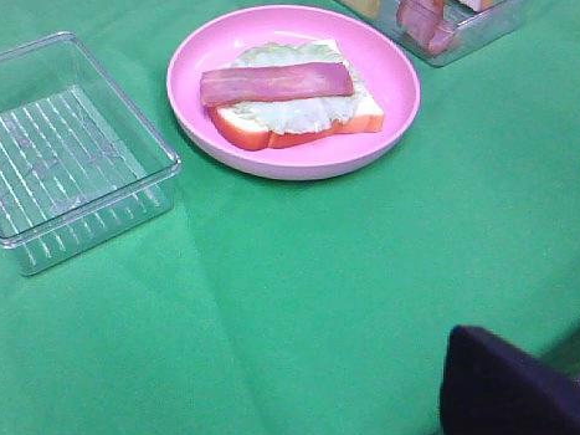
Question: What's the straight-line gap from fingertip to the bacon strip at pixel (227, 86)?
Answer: Approximately 410 millimeters.

